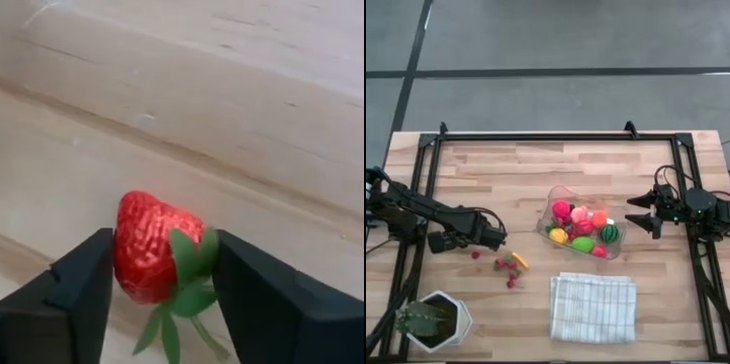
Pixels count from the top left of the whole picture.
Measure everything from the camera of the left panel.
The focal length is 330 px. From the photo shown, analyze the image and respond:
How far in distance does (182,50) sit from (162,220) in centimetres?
5.5

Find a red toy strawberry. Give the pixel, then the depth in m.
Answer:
(154, 248), 0.095 m

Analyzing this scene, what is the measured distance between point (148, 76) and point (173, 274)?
0.064 metres

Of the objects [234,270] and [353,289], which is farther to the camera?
[353,289]

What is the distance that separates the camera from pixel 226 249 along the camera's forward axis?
3.64 inches

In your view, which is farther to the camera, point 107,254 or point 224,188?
point 224,188

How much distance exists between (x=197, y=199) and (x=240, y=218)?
1.5 centimetres

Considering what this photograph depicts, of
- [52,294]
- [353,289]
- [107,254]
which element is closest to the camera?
[52,294]

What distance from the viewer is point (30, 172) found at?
11.9 centimetres

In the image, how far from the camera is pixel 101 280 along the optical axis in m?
0.078

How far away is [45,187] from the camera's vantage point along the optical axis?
11.9 centimetres

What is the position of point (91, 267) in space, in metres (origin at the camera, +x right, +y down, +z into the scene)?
(-0.021, 0.020, 0.072)

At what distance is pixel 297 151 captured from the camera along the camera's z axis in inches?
4.18

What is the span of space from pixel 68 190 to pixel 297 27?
0.300 feet

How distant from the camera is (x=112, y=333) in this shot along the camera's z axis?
0.122 m

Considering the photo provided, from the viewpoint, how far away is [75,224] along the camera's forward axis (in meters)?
0.119

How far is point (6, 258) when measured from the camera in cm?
12.5

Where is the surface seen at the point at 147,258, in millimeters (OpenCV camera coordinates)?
(-10, 22, 94)
